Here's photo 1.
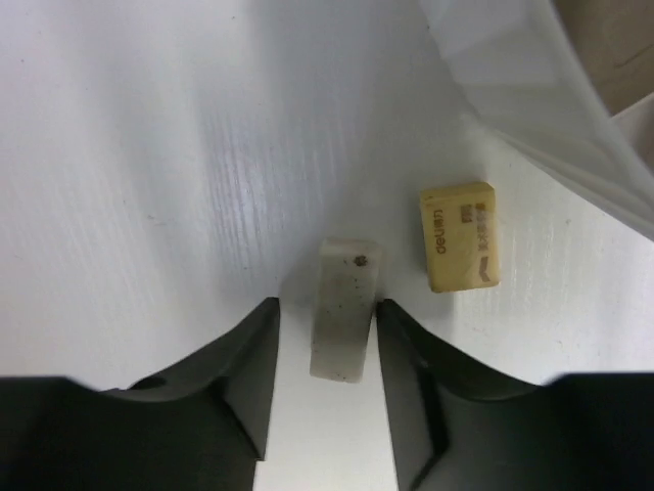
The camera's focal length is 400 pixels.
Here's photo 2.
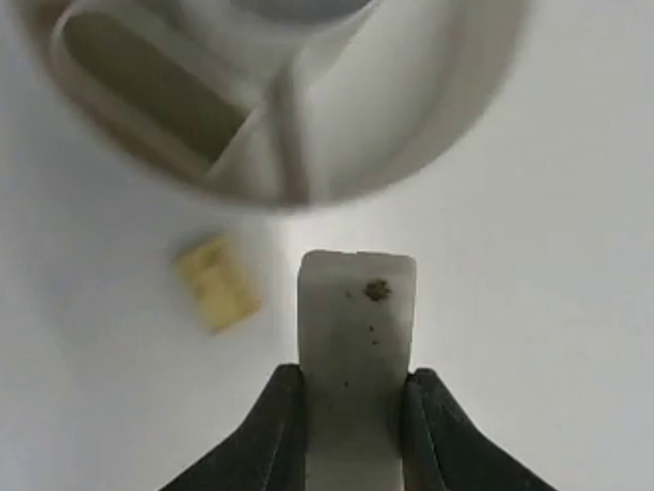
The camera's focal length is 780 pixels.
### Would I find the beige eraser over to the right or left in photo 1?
right

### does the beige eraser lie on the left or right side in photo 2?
left

